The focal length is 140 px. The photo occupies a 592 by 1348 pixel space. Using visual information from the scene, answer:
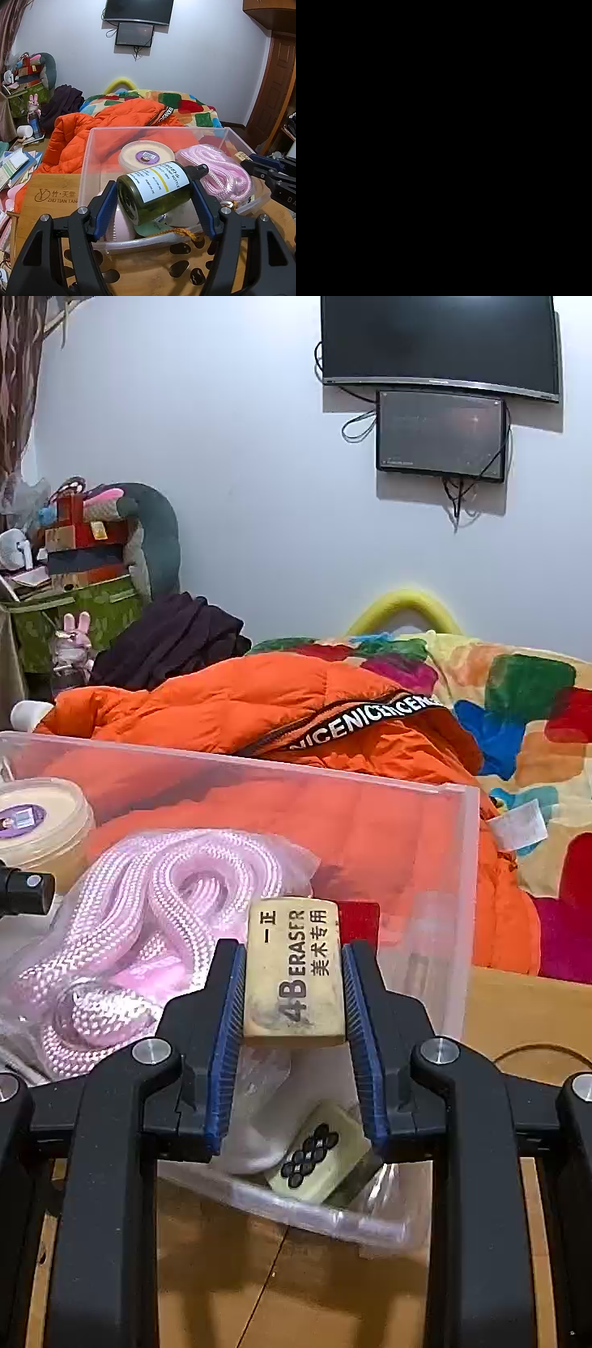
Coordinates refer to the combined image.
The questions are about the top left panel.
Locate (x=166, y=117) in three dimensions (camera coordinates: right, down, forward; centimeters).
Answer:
(5.2, -8.5, 38.4)

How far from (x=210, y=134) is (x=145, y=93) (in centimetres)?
82.7

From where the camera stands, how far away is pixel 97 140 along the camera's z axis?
0.203 meters

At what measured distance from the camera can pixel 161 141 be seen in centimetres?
22.8

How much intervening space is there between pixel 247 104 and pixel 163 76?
62.52 inches

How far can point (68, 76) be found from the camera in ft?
4.395

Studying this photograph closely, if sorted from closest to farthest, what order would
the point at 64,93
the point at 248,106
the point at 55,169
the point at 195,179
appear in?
the point at 195,179 → the point at 55,169 → the point at 64,93 → the point at 248,106

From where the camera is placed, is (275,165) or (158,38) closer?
(275,165)

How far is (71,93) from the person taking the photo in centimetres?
82.9

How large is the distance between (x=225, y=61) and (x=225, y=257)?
215.1cm

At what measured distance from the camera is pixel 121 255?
12.7cm

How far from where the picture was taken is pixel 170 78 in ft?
5.210

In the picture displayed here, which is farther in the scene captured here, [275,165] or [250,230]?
[275,165]

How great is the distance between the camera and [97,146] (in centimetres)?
20.8

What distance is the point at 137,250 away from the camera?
0.427 feet

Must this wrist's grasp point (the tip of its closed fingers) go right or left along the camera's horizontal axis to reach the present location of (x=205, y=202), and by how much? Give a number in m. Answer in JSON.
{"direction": "right", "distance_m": 0.031}

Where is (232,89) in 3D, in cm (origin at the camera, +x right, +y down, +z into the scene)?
(128.0, -90.8, 172.4)

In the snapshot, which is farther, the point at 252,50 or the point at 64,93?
the point at 252,50

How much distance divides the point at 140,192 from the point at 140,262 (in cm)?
11.0

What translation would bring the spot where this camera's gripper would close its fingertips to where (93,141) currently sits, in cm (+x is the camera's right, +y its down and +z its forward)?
(-8.1, -4.3, 4.8)

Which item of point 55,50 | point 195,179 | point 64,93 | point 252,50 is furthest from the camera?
point 252,50

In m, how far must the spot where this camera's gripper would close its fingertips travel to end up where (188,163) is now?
0.061

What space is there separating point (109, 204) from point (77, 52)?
1.788 meters

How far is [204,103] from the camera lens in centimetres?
186.2

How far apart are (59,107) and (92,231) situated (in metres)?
0.890

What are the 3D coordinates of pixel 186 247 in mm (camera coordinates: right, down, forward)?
(47, 127, 141)

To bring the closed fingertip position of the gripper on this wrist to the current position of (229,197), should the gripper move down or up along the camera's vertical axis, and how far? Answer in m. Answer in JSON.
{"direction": "down", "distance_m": 0.020}
